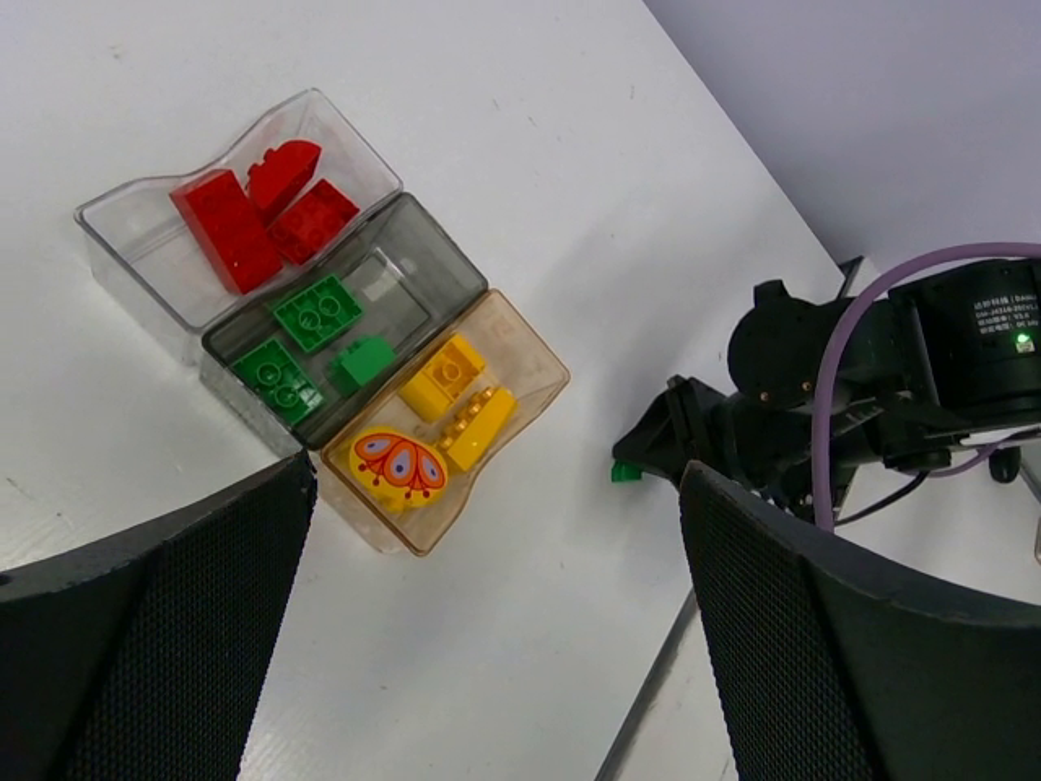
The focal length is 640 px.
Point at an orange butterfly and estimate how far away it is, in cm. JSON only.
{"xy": [410, 472], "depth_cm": 38.3}
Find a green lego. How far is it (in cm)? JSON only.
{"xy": [322, 309], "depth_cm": 40.3}
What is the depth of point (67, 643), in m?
0.070
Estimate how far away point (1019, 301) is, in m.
0.301
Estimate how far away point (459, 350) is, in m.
0.433
